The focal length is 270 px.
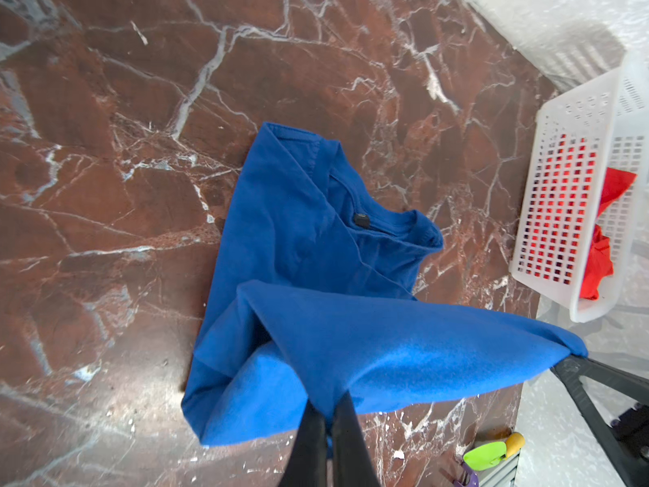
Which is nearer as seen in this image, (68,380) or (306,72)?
(68,380)

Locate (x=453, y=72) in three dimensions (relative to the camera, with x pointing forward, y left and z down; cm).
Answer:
(32.3, -15.5, -19.2)

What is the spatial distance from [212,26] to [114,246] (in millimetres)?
153

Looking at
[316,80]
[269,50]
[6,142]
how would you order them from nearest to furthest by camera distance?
[6,142] → [269,50] → [316,80]

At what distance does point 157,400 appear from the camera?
8.09 inches

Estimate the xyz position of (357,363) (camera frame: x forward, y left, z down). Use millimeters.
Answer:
(93, -11, 38)

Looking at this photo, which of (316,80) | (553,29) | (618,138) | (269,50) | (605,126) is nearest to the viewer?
(269,50)

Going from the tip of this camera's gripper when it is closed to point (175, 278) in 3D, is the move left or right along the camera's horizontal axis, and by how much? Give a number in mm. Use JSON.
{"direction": "left", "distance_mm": 108}

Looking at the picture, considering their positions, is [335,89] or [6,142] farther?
[335,89]

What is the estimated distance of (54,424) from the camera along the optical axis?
0.18 metres

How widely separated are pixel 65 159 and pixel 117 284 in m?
0.07

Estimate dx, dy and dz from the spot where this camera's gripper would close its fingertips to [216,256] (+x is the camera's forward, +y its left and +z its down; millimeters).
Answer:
(118, 84, -41)

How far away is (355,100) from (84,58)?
7.68 inches

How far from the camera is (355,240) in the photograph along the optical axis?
10.35 inches

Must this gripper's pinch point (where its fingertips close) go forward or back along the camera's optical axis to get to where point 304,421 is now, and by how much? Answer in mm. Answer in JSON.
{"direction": "back", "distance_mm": 19}

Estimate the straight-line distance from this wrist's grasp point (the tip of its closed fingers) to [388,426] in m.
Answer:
0.33

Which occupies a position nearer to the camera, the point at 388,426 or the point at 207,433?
the point at 207,433

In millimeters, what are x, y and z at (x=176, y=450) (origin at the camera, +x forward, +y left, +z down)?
(219, 117, 153)

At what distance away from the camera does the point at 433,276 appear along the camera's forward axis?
362 millimetres

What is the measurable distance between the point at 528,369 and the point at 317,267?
0.16 m

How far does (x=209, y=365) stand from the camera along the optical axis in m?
0.20

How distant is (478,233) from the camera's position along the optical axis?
40.4 cm

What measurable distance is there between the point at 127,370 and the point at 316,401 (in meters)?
0.18

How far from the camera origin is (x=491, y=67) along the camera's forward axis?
35.9 centimetres

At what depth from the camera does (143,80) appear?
0.17m

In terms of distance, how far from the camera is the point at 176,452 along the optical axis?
21.9 centimetres

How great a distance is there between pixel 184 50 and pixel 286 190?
0.11 m
